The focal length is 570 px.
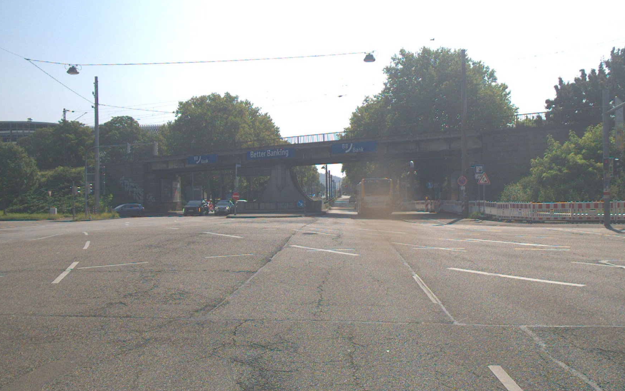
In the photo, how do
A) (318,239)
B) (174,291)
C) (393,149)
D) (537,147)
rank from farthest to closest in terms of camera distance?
(393,149) > (537,147) > (318,239) > (174,291)

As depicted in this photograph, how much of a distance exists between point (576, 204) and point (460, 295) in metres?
24.9

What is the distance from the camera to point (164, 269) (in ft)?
39.0

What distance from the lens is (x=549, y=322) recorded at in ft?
22.8

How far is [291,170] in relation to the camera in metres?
69.1

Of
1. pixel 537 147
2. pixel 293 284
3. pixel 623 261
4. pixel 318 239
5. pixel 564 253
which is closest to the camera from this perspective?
pixel 293 284

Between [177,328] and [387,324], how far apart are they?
8.13ft

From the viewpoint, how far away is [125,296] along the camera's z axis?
8.90m

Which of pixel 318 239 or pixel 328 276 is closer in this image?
pixel 328 276

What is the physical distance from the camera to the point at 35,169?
68.1m

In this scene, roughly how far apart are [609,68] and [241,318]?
62.8 meters

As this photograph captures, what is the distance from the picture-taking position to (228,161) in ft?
213

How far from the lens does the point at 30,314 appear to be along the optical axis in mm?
7526

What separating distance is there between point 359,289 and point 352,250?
6.00 metres

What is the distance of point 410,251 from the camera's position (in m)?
15.3

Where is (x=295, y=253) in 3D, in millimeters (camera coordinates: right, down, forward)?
(-436, 1408, 14735)

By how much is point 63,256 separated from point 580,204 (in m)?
26.2

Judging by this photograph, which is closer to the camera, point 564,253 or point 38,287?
point 38,287

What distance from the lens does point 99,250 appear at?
15539 mm

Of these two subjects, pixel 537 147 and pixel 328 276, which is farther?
pixel 537 147

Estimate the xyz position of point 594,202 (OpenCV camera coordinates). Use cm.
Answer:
(1489, 36, 3015)

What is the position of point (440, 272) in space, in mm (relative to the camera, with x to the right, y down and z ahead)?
(2526, 1459, 11314)

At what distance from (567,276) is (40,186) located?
247 ft
